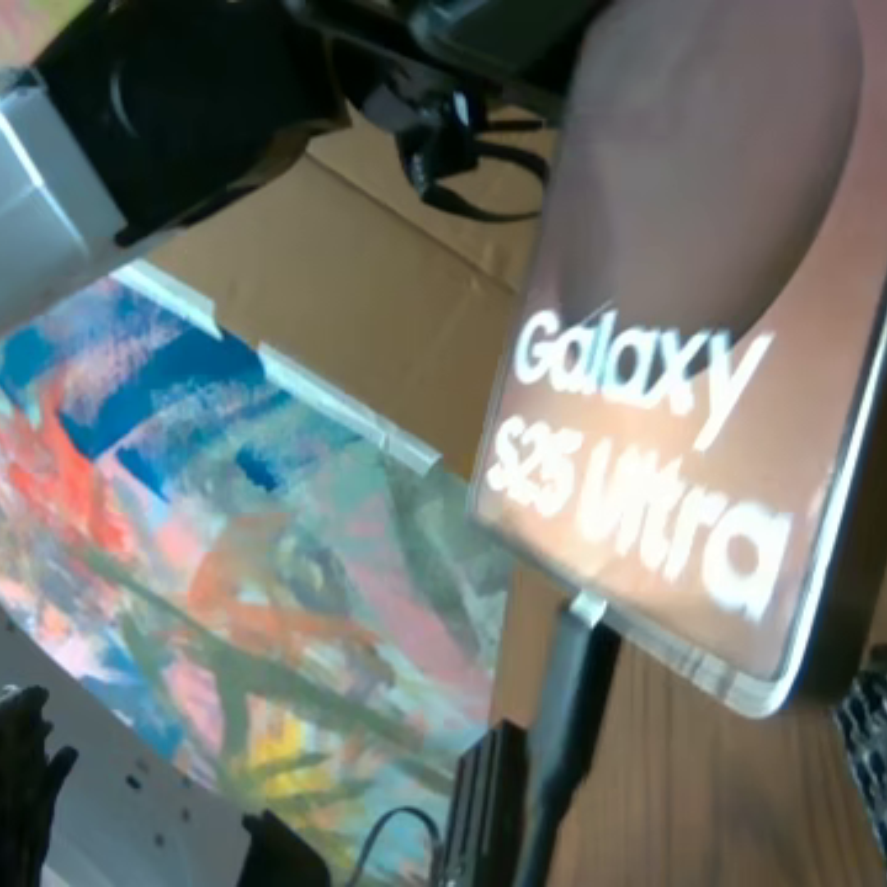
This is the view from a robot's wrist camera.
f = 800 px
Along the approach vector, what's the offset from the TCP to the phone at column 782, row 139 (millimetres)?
26 millimetres along the approach axis.
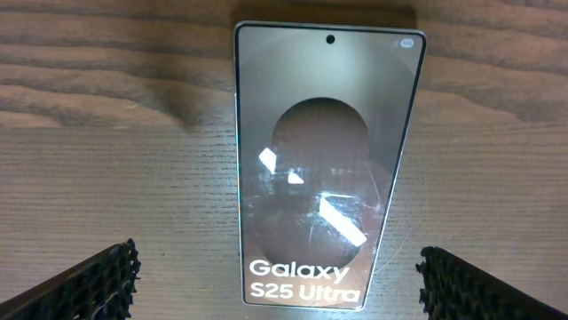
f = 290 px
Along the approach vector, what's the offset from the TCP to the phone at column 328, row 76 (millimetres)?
52 millimetres along the approach axis.
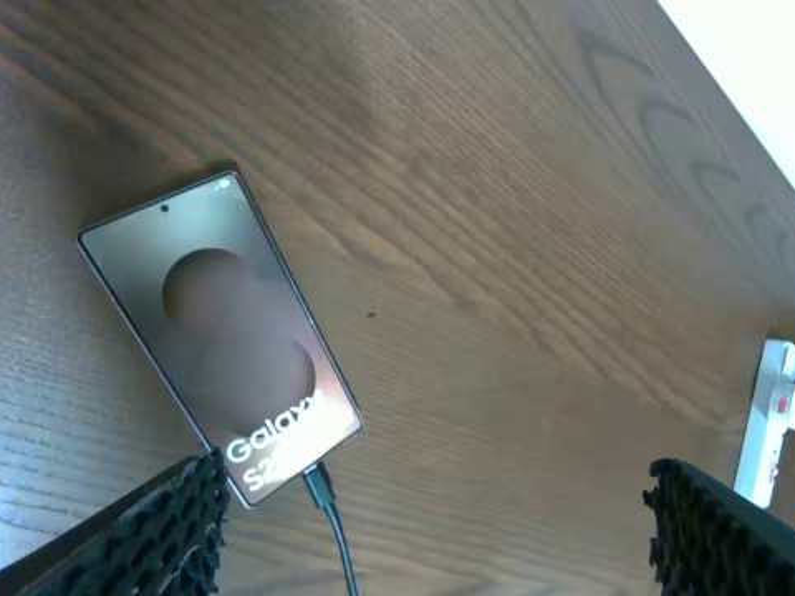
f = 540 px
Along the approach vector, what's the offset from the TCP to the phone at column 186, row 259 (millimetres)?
168 millimetres along the approach axis.
